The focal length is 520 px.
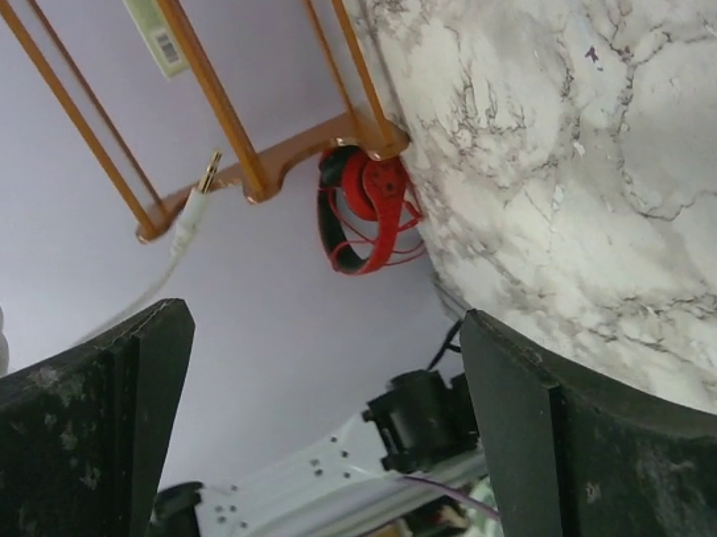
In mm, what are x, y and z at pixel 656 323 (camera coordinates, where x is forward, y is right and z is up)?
(228, 129, -24)

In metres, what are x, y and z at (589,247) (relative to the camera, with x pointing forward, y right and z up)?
(0.254, 0.112, 0.010)

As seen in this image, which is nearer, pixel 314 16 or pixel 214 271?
pixel 314 16

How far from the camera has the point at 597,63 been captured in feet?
0.598

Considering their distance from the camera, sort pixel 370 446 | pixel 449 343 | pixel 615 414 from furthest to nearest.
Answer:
pixel 449 343 > pixel 370 446 > pixel 615 414

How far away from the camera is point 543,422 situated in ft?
0.290

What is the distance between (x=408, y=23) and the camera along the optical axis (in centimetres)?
35.0

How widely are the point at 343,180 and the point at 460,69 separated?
0.987 feet

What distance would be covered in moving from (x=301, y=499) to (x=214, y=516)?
0.087 m

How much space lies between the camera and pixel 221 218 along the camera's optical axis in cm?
74.0

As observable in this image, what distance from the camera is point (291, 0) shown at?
2.208ft

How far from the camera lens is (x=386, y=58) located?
451 mm

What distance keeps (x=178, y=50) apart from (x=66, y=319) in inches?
18.60

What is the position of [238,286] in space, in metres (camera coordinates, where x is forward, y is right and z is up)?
(0.764, -0.179, -0.027)

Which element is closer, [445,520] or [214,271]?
[214,271]

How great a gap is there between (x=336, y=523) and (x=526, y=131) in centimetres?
69.0

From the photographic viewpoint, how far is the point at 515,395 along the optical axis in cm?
10.3

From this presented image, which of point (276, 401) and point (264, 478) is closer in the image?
point (264, 478)

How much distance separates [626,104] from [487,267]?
28.3cm

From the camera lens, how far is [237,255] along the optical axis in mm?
754

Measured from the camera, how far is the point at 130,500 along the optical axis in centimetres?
10.7

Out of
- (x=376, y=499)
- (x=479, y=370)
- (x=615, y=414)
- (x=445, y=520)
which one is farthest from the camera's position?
(x=445, y=520)

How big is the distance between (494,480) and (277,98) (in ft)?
2.178
